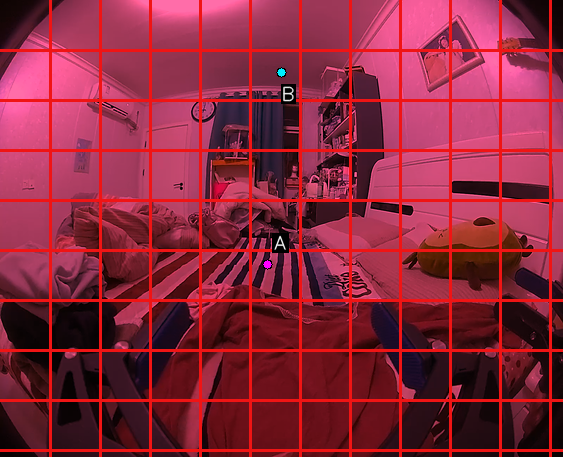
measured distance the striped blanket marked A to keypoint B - 285.3 cm
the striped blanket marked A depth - 97.2 cm
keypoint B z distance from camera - 240.5 cm
